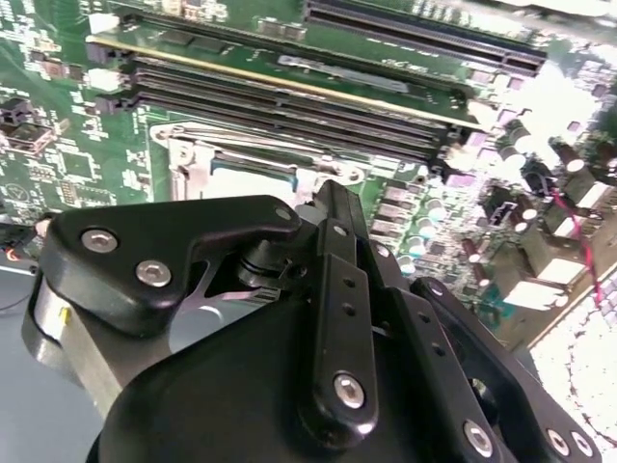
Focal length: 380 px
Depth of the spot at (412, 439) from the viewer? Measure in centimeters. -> 6.7
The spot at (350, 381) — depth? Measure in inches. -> 2.5
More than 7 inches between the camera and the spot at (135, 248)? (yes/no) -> No.
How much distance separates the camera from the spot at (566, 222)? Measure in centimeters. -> 17.5
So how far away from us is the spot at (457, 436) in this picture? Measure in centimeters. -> 6.2
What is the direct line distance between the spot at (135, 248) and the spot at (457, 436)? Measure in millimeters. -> 67
